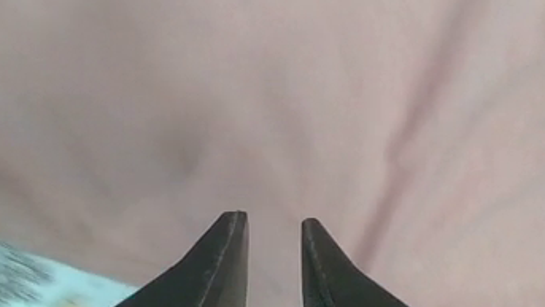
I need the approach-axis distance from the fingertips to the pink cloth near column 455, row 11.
Around 81mm.

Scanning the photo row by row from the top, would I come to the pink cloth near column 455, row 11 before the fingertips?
Yes.

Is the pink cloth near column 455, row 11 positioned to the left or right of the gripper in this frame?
Right.

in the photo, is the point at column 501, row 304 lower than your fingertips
Yes.

